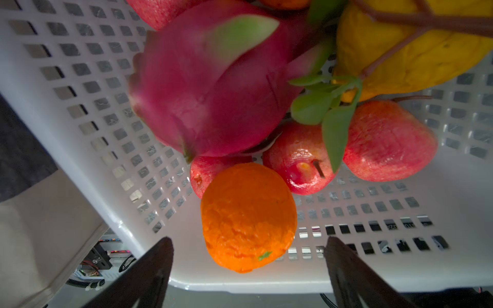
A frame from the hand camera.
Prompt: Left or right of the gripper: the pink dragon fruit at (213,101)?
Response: left

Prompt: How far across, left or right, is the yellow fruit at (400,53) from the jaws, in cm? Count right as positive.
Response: 6.8

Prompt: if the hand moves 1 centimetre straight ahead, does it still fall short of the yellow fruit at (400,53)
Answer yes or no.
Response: yes

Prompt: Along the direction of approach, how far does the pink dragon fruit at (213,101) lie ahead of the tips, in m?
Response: 0.024

